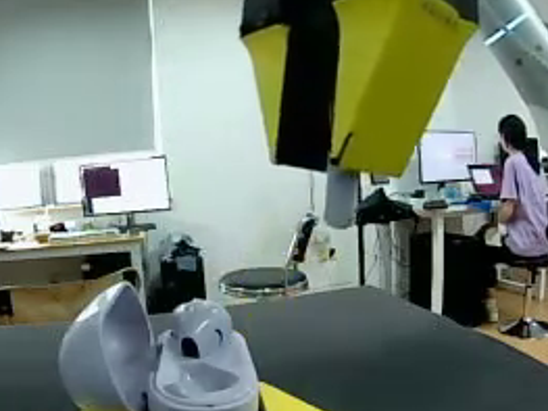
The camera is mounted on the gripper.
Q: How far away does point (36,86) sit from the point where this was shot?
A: 253.9 centimeters
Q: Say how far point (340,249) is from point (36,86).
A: 239.7 centimeters
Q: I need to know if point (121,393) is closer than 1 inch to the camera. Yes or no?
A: no
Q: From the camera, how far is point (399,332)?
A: 50.9 centimeters
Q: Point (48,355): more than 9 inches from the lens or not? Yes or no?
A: yes
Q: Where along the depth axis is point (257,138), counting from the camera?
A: 294.3 centimeters
